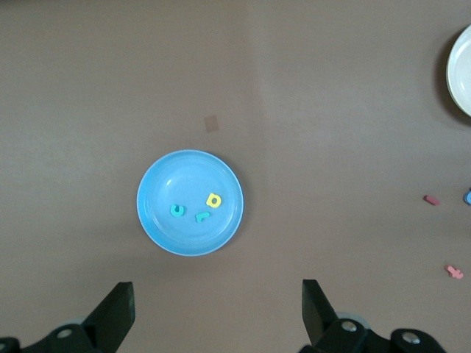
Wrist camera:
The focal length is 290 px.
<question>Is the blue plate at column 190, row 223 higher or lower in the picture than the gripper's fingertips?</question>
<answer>higher</answer>
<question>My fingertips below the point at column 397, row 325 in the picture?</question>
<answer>no</answer>
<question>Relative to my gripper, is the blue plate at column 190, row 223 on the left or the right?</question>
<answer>left</answer>
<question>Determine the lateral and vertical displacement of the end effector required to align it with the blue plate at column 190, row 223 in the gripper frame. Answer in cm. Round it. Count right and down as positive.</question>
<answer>-8, 6</answer>
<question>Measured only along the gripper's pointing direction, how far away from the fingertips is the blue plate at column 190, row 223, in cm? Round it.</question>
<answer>38</answer>
